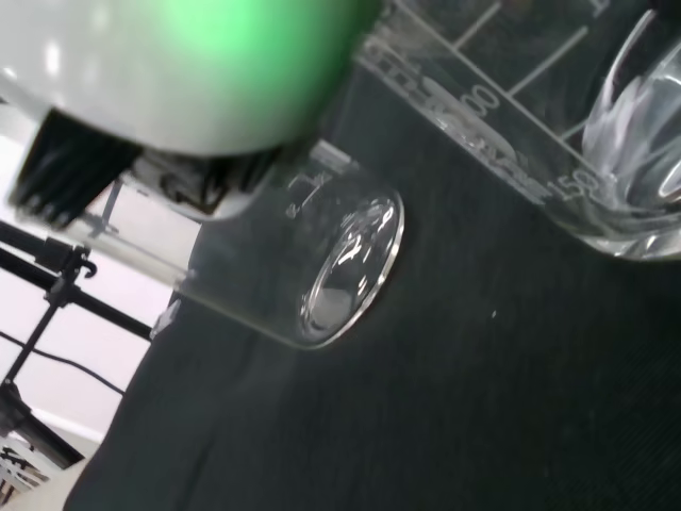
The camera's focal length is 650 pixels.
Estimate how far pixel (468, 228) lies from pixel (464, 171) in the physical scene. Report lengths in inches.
1.0 inches
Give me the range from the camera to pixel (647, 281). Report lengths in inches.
4.1 inches
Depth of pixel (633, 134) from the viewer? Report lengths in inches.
4.4 inches
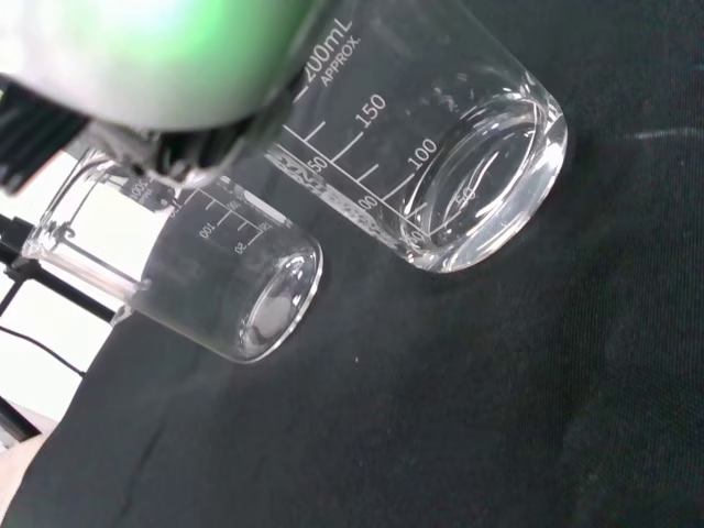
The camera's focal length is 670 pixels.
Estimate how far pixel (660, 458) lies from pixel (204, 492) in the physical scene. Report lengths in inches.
7.0 inches
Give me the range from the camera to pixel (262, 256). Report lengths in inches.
10.7 inches
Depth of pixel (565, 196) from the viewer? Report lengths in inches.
6.8 inches
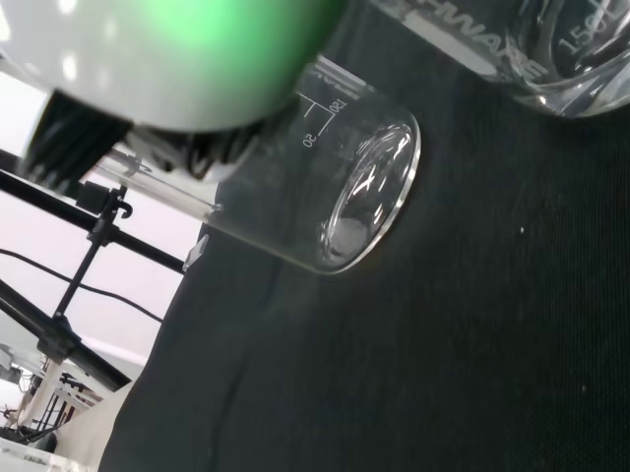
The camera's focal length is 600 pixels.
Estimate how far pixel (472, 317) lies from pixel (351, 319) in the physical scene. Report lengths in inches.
2.2 inches
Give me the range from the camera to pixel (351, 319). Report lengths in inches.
6.8 inches
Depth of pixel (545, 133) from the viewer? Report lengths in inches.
5.1 inches
